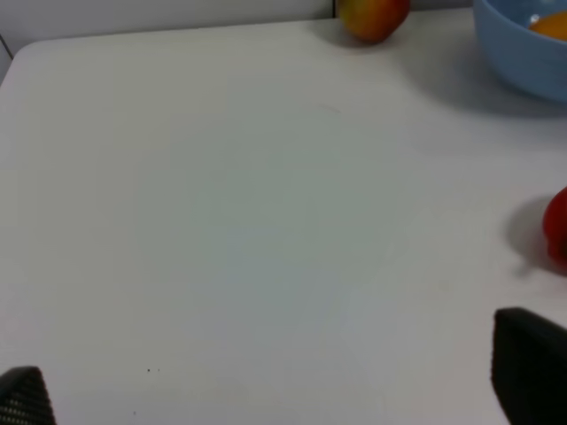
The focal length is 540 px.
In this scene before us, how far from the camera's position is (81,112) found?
540 mm

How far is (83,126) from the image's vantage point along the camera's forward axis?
526 millimetres

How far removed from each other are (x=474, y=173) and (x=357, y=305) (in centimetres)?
16.5

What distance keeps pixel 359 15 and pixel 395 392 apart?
379mm

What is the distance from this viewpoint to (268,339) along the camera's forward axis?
367 millimetres

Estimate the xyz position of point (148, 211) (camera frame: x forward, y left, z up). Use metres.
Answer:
(0.449, 0.112, -0.001)

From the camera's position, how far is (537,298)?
1.231 feet

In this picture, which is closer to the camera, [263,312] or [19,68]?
[263,312]

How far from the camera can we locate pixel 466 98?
1.703 feet

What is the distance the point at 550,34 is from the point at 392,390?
1.196 ft

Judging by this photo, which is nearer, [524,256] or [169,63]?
[524,256]

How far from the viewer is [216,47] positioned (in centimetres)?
60.3

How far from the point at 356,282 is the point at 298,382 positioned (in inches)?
3.35

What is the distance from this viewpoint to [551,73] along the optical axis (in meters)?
0.46

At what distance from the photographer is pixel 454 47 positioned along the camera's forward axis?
1.891ft

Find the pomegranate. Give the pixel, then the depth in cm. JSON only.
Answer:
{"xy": [372, 16], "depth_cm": 55.0}

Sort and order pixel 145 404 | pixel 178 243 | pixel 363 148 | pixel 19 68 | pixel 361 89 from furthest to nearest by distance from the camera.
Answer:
pixel 19 68 → pixel 361 89 → pixel 363 148 → pixel 178 243 → pixel 145 404

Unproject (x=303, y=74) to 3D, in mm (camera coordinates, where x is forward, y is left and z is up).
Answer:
(560, -22, 140)
